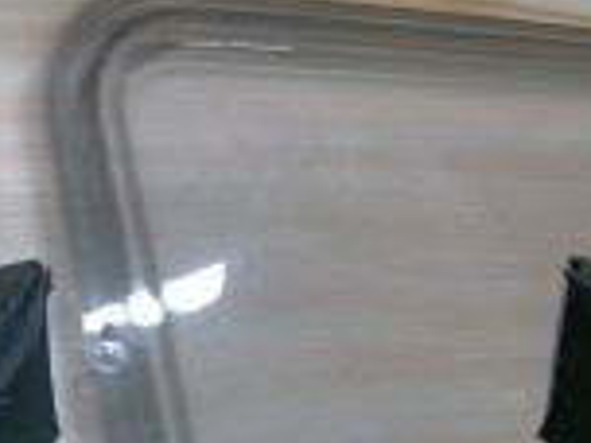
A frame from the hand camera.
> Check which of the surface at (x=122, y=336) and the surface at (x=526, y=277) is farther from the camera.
the surface at (x=526, y=277)
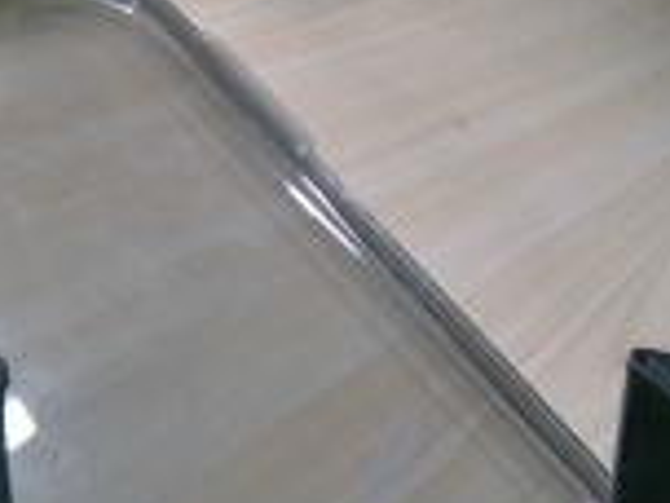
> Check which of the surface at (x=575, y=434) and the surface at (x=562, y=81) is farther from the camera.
the surface at (x=562, y=81)
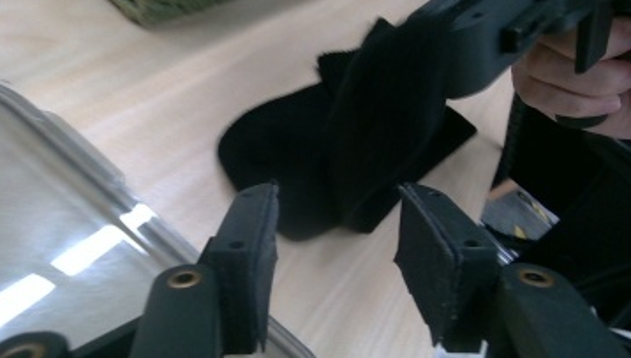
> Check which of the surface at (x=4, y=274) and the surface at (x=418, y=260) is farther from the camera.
the surface at (x=4, y=274)
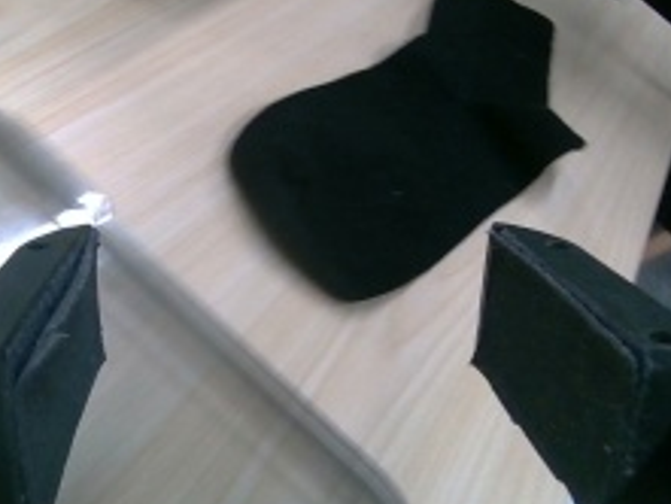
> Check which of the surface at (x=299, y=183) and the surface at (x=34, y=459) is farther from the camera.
the surface at (x=299, y=183)
